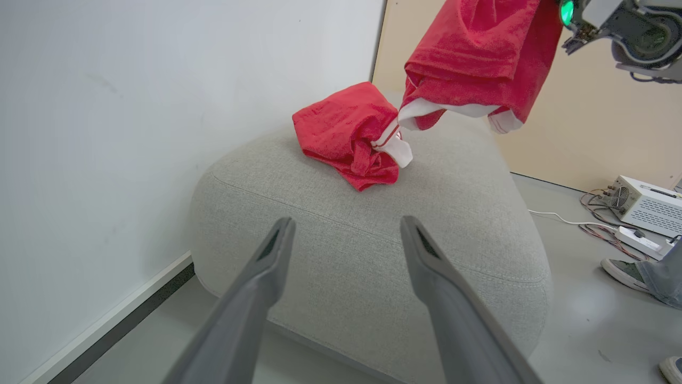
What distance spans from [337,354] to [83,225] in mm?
438

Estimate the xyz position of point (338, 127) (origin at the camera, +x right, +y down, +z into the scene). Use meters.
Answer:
(-0.004, -0.112, 0.379)

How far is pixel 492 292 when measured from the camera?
0.308 m

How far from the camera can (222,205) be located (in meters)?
0.382

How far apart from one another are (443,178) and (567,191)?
1473mm

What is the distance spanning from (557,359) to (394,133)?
64.7cm

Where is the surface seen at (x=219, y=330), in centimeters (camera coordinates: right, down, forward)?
(-3.0, 3.1, 6.3)

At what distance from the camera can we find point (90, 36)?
0.303 m

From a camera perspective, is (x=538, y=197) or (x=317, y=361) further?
(x=538, y=197)

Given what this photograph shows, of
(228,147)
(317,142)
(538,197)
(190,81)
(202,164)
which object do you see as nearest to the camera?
(317,142)

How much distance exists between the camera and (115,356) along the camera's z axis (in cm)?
44.4

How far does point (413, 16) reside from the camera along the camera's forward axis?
3.769 feet

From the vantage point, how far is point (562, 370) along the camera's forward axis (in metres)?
0.542

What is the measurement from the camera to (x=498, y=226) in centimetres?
35.7

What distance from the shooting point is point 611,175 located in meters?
1.321

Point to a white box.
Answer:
(645, 206)

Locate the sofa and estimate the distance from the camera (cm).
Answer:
(373, 250), 33.2 cm

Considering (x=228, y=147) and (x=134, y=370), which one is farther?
(x=228, y=147)

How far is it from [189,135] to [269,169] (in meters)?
0.224
